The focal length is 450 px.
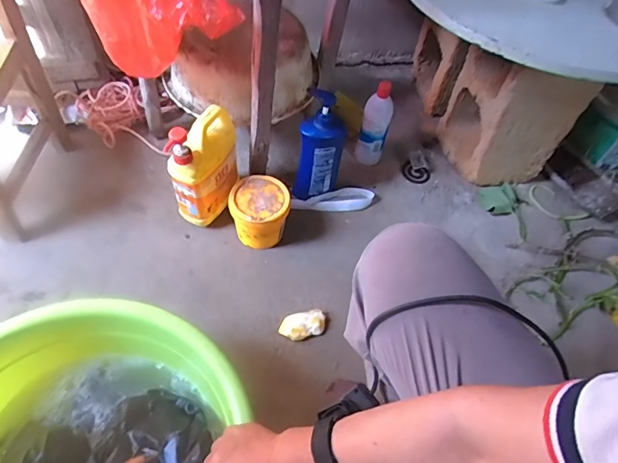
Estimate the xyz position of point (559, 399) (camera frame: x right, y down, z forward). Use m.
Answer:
(0.155, 0.104, 0.277)

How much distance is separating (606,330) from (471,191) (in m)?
0.374

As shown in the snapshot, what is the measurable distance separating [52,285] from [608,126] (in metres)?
1.161

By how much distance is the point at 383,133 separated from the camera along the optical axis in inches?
37.80

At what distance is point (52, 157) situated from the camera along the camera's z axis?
95.2cm

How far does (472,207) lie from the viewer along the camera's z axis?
3.171ft

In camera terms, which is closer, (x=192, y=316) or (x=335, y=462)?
(x=335, y=462)

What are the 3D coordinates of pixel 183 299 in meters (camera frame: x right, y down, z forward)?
(-0.226, 0.123, 0.809)

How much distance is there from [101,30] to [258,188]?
1.184 feet

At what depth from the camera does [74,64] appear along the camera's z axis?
98.0 cm

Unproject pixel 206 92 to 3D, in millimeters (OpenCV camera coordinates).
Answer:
(-198, -267, 864)

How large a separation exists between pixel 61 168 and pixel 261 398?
635mm

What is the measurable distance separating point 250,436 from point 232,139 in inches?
21.03

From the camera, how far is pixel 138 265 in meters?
0.852

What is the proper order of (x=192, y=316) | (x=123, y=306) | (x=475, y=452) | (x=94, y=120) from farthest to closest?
1. (x=94, y=120)
2. (x=192, y=316)
3. (x=123, y=306)
4. (x=475, y=452)

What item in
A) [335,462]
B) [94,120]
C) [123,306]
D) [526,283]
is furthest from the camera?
[94,120]

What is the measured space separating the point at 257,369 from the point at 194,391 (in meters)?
0.129

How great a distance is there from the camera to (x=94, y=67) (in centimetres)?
99.8

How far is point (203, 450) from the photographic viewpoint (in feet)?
1.776

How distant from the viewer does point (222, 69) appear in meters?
0.836

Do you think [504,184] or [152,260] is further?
[504,184]

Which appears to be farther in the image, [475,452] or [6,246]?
[6,246]

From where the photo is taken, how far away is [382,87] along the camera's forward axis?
87.8 centimetres
